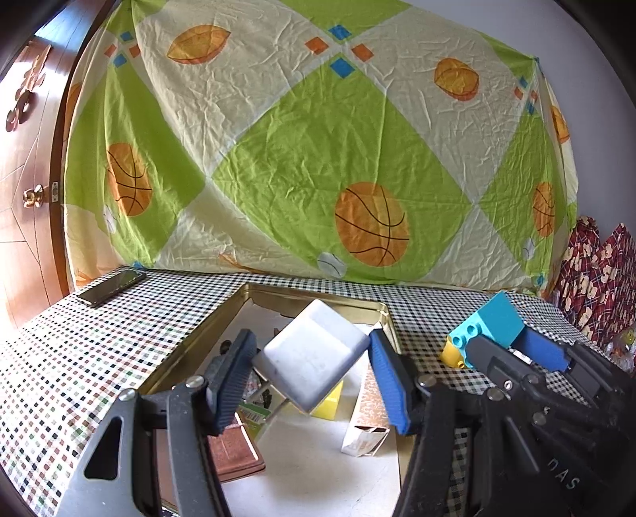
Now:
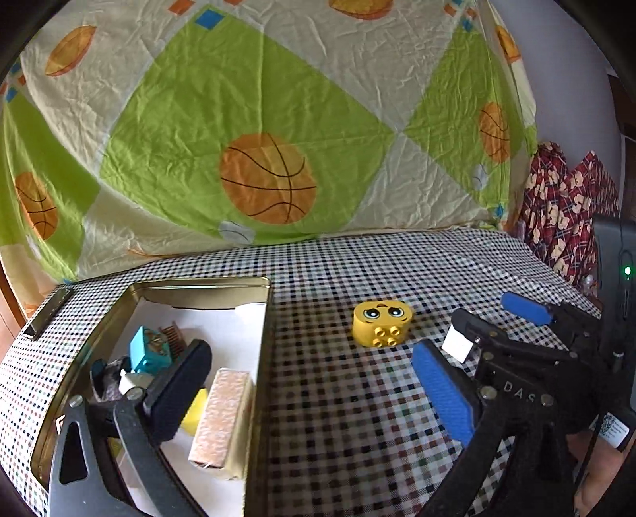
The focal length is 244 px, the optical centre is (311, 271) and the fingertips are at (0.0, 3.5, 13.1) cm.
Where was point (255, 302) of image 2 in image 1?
[365, 324]
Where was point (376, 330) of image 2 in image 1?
[462, 354]
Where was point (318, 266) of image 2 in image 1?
[403, 306]
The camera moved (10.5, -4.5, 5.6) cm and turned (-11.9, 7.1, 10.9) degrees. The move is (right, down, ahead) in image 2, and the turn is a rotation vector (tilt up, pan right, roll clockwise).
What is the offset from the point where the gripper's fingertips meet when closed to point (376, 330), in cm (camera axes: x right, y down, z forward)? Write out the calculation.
In image 1: (462, 354)
Lens distortion: too large to triangulate
Estimated depth ≈ 22.6 cm
Right of the camera ≈ 6.4 cm
Down from the camera ≈ 5.7 cm
Offset = (right, down, depth) − fingertips = (6.4, 5.7, 22.6) − (0.0, 3.5, 13.1) = (6.4, 2.2, 9.5) cm
Between the fingers? no
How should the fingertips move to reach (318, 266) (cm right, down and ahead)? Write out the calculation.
In image 1: (403, 306)
Lens distortion: too large to triangulate
Estimated depth ≈ 38.5 cm
Right of the camera ≈ 1.3 cm
Down from the camera ≈ -0.9 cm
Offset = (right, down, depth) − fingertips = (1.3, -0.9, 38.5) − (0.0, 3.5, 13.1) = (1.3, -4.4, 25.4) cm
Between the fingers? no
